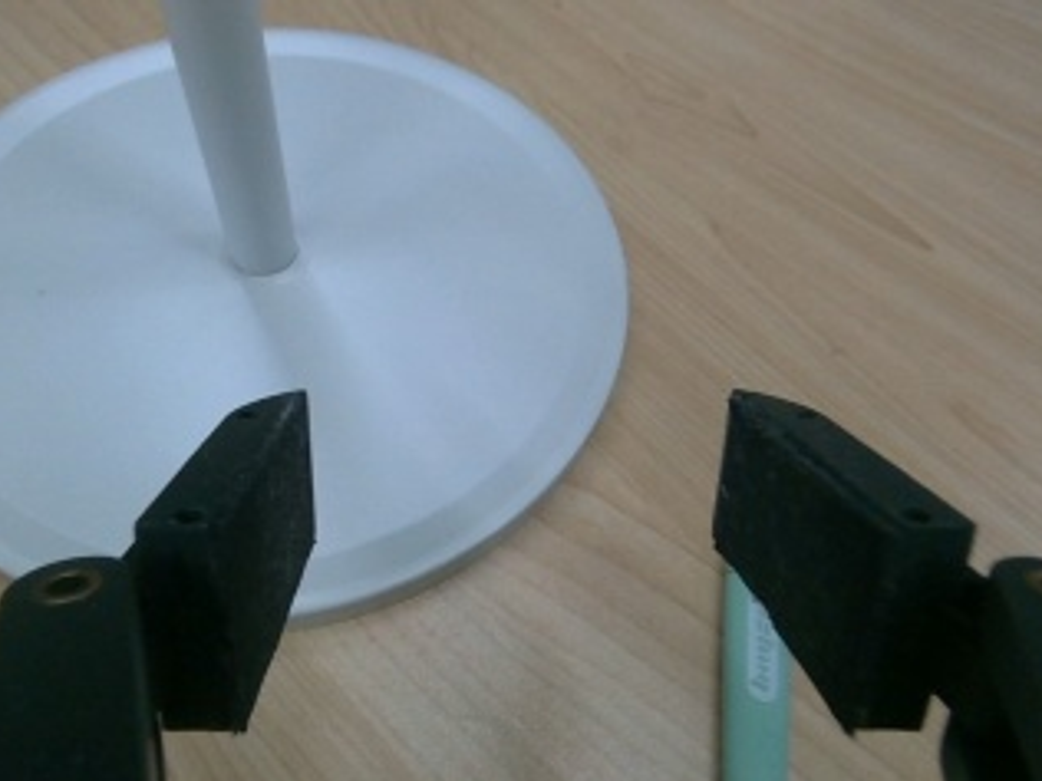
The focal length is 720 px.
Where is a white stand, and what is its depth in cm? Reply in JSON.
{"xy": [70, 337], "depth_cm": 18.9}
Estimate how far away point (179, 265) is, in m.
0.202
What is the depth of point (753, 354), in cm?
21.3
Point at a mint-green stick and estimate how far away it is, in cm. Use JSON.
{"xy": [756, 696], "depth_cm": 15.9}
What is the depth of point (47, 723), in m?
0.051
